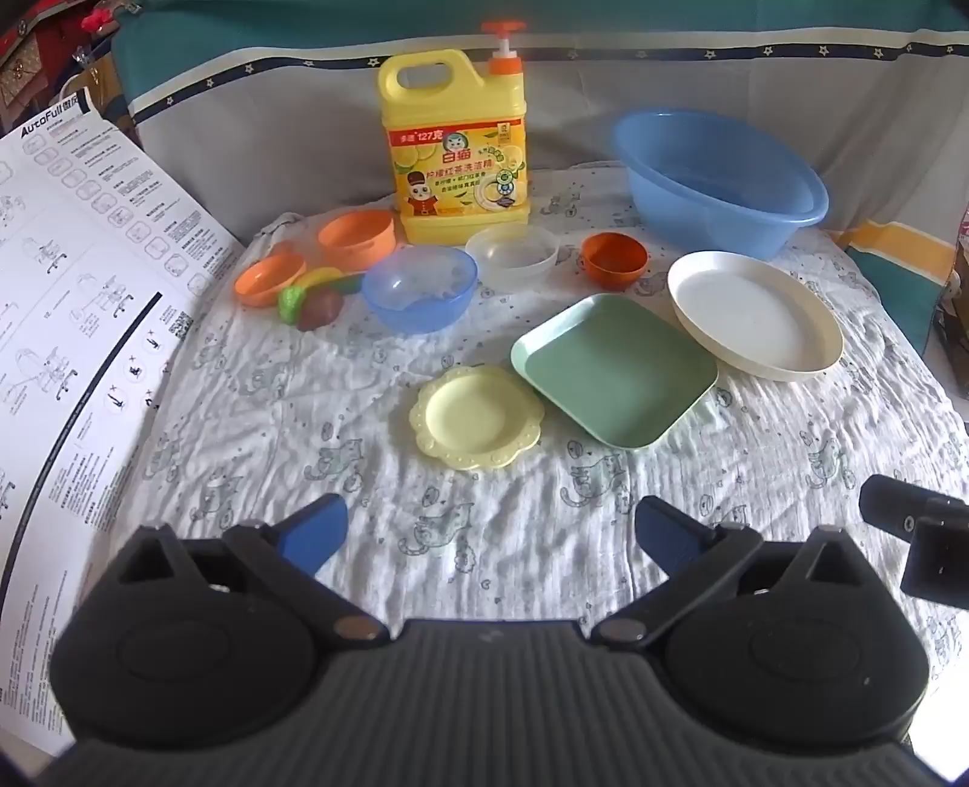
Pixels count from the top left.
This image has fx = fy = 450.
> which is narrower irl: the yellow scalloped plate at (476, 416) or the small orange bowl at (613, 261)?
The small orange bowl
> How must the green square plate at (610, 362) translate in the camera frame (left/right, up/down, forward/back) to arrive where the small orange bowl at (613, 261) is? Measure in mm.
Right by 28mm, up by 109mm and forward by 75mm
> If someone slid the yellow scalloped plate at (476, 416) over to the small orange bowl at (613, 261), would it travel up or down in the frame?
Up
